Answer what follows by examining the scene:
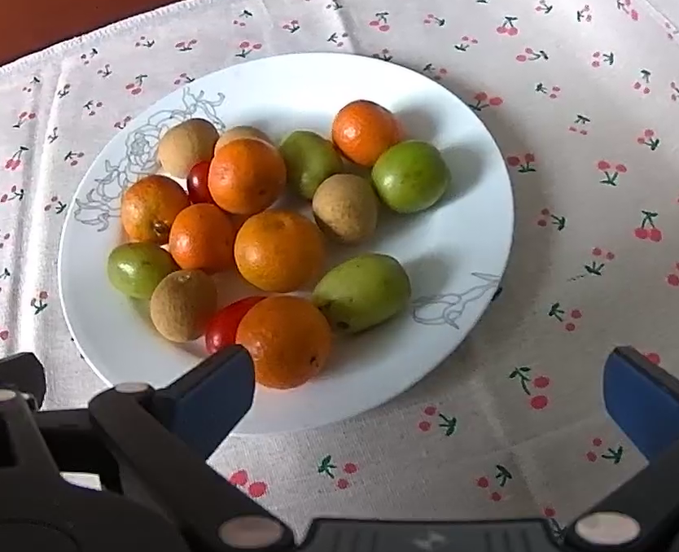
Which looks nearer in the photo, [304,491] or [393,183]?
[304,491]

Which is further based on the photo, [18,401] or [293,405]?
[293,405]

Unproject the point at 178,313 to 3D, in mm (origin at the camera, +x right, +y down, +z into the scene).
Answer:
(-63, 15, 230)

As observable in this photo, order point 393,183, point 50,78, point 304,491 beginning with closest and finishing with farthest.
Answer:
point 304,491 < point 393,183 < point 50,78

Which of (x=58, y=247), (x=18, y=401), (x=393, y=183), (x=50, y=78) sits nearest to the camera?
(x=18, y=401)

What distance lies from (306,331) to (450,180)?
93 mm

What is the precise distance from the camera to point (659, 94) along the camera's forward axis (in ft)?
0.88

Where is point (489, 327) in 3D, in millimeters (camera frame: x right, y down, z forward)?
(59, 21, 233)

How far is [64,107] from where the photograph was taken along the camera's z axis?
1.129 ft

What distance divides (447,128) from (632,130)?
0.321 ft

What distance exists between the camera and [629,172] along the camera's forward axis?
26.3 cm

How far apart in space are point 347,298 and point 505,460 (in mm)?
81

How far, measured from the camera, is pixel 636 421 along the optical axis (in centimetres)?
10.6

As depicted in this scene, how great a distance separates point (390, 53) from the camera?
0.33 metres

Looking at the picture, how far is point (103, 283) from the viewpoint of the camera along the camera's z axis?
0.26 metres

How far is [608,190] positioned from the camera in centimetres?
25.9

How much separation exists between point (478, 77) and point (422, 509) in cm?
22.5

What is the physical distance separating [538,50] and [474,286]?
17.1cm

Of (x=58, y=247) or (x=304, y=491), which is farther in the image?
(x=58, y=247)

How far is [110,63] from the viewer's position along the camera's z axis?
0.36 meters

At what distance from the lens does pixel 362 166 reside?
0.26m

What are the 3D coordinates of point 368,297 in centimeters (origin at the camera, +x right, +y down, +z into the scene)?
(1.0, 0.8, 21.9)

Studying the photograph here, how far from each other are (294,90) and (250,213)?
0.10m
